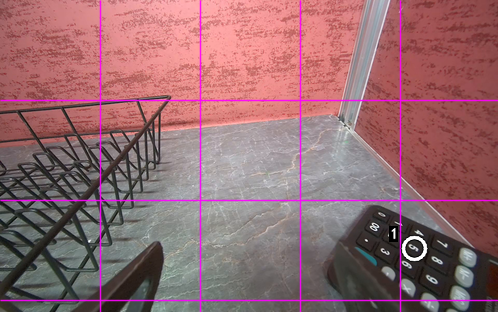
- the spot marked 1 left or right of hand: Right
